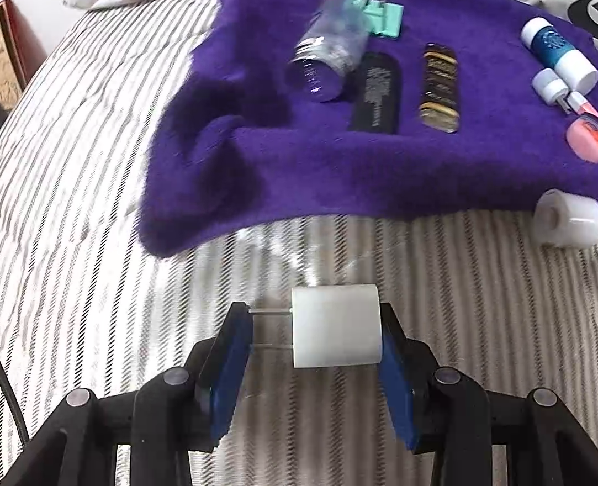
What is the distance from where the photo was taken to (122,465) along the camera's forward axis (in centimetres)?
10.1

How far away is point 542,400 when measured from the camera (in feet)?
0.203

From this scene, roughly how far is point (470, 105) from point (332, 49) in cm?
9.3

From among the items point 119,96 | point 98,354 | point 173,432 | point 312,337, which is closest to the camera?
point 173,432

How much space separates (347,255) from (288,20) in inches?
6.76

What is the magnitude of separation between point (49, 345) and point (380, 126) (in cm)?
19.1

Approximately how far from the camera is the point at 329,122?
0.168 m

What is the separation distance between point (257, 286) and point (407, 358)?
0.071 metres

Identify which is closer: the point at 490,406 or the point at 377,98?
the point at 490,406

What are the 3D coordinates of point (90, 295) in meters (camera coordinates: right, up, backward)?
(-0.096, -0.025, -0.133)

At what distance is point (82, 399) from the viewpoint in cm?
6.8

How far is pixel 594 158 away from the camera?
156 mm

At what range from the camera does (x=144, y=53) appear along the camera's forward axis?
206 millimetres

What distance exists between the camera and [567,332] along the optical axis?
0.416 feet

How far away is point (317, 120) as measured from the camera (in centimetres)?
16.9

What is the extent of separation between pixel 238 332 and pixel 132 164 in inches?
4.52

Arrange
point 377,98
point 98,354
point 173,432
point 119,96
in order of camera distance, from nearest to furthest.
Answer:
point 173,432, point 98,354, point 377,98, point 119,96

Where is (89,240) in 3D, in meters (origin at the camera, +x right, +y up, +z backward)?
(-0.103, 0.000, -0.145)

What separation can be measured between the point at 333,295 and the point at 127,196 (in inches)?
4.55

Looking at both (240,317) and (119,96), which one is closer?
(240,317)

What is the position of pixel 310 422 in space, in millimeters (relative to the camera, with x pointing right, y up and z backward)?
(4, -68, -115)

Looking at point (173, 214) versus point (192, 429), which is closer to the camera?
point (192, 429)

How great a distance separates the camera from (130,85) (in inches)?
7.48
